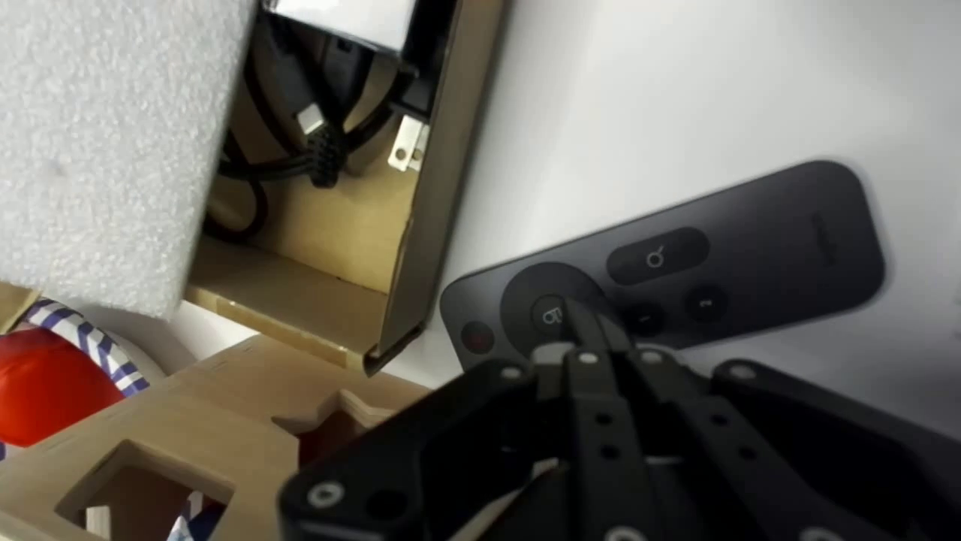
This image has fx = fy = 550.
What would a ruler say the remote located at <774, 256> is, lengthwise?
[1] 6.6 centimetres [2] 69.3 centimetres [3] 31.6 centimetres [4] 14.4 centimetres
[4]
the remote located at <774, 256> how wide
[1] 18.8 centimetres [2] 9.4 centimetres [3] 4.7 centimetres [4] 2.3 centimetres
[3]
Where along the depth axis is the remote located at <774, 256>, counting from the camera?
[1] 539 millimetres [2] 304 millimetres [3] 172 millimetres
[3]
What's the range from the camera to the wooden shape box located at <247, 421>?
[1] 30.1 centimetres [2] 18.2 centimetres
[2]
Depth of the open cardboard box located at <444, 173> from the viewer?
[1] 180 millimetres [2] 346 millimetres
[1]
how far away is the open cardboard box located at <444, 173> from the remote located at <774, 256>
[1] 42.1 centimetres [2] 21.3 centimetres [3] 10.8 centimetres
[3]
